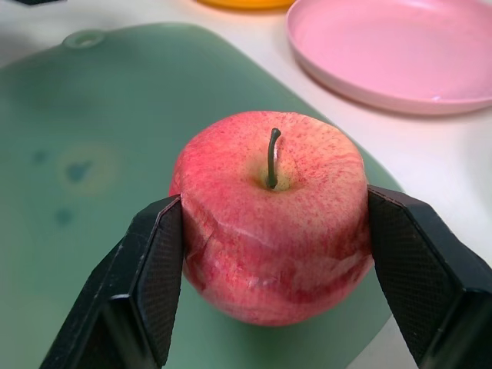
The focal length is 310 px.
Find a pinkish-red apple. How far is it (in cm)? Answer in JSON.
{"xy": [275, 255], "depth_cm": 7.5}
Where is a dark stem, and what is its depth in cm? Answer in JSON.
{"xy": [275, 132], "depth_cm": 9.8}
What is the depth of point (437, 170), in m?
0.187
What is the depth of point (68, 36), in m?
0.293
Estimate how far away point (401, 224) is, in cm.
7.3
